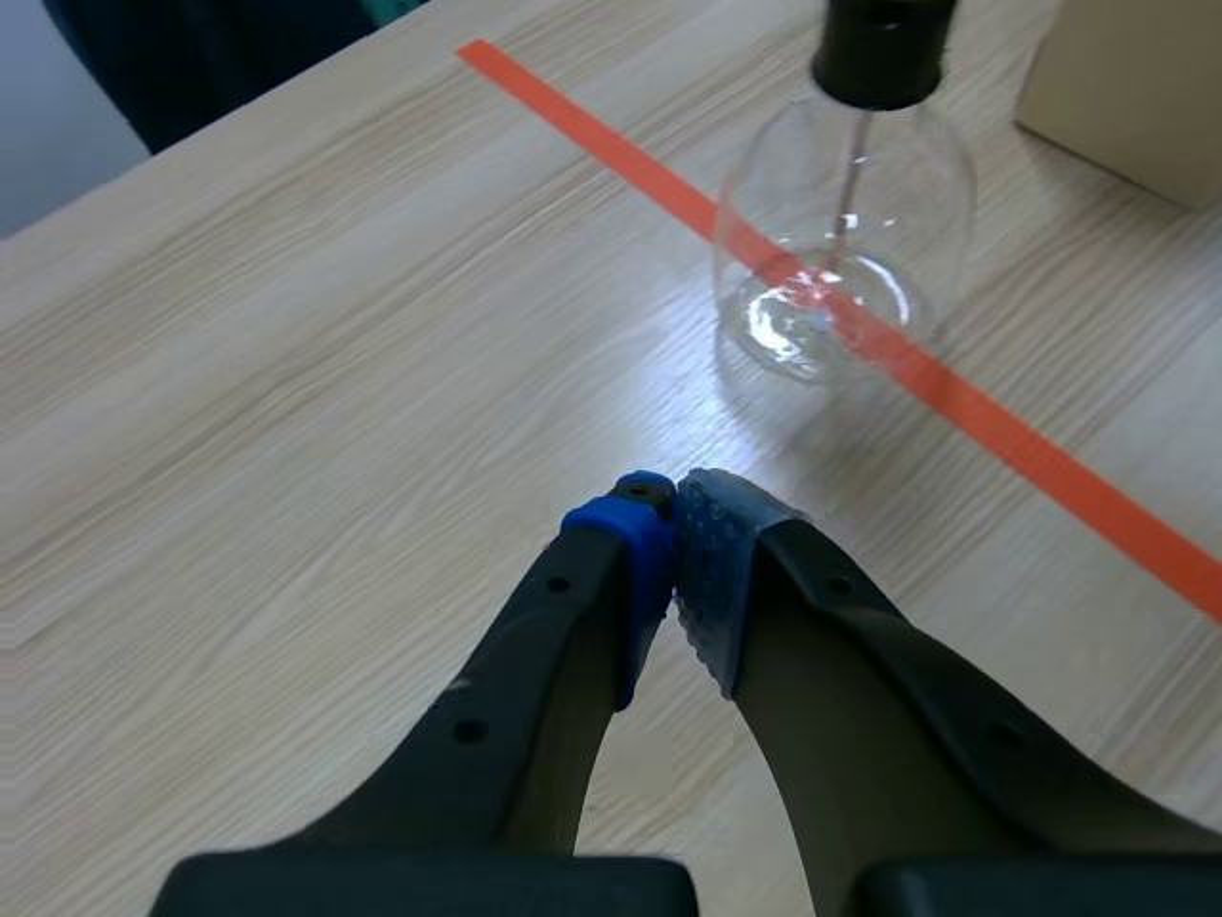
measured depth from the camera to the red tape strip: 262mm
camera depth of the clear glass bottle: 244mm
